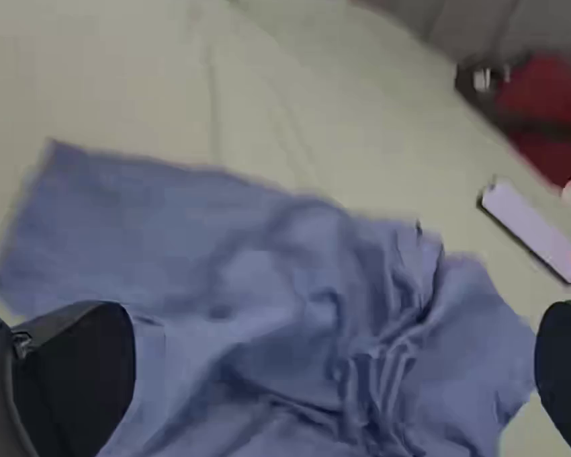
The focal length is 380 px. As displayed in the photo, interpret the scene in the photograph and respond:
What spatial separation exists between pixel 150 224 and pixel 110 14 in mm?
437

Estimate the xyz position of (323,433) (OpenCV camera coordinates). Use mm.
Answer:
(20, 134, 230)

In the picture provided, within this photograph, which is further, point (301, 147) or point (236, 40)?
point (236, 40)

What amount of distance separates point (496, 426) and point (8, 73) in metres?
0.59

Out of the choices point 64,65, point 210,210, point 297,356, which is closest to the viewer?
point 297,356

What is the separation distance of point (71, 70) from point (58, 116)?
0.317ft

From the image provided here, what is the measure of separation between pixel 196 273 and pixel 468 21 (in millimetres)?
729

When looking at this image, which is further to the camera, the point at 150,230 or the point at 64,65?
the point at 64,65

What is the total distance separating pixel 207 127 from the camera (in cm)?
39.6

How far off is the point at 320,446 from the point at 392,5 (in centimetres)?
90.7

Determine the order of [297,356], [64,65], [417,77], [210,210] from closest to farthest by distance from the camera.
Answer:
1. [297,356]
2. [210,210]
3. [64,65]
4. [417,77]

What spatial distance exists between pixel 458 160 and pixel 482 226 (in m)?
0.12

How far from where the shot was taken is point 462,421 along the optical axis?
0.753 feet

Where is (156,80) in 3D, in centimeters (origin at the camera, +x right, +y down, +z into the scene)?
(-16.1, -17.0, 42.6)

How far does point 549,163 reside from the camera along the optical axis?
1.634ft

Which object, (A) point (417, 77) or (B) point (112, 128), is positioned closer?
(B) point (112, 128)

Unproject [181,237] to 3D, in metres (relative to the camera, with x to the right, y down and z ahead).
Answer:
(-0.082, 0.009, 0.298)

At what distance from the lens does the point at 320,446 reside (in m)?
0.22

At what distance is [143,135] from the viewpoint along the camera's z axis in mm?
361

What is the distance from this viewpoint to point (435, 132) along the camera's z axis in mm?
512

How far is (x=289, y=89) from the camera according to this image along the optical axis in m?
0.49

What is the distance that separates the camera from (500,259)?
0.37 metres

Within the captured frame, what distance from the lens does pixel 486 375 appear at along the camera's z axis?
25.3 centimetres
